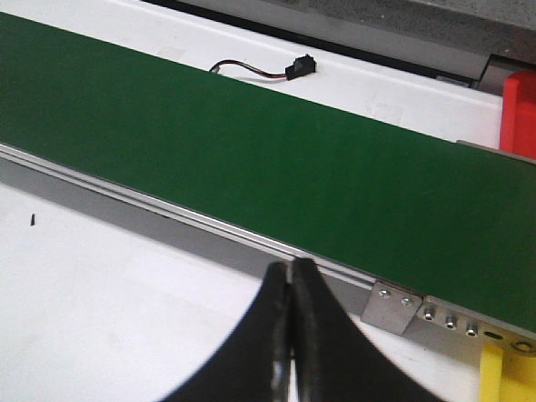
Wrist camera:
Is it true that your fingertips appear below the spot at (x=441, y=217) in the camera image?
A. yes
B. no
A.

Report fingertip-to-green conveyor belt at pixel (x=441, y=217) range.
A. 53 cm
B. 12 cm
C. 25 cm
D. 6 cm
C.

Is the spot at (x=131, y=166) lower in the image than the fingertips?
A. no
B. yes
A.

